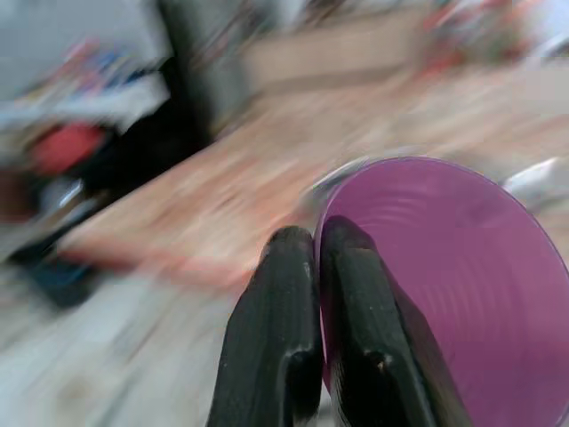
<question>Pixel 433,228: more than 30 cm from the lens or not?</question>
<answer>nope</answer>
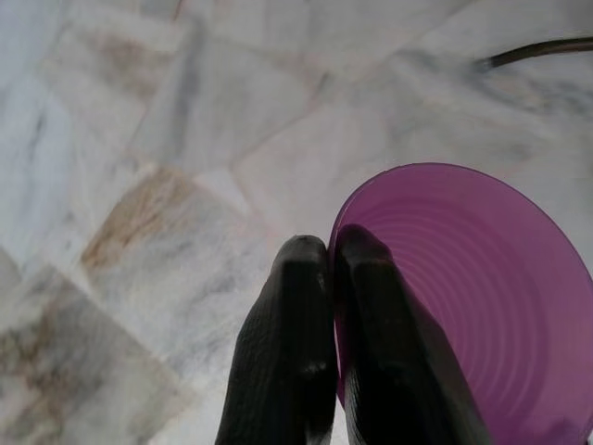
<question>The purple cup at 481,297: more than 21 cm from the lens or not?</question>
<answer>nope</answer>
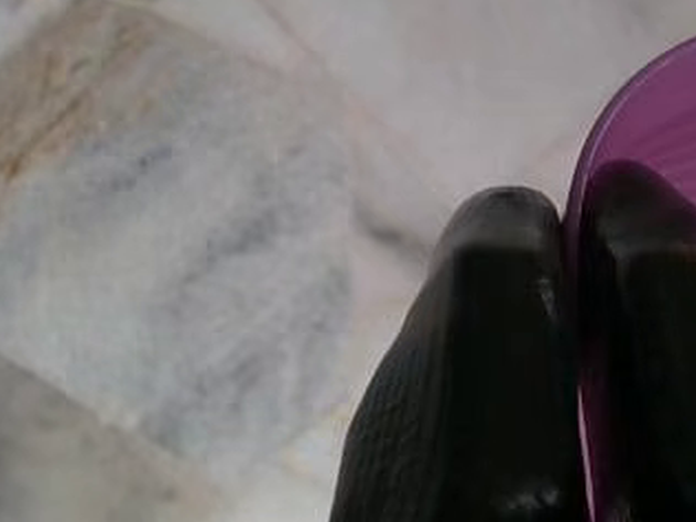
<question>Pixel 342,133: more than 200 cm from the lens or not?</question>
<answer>nope</answer>
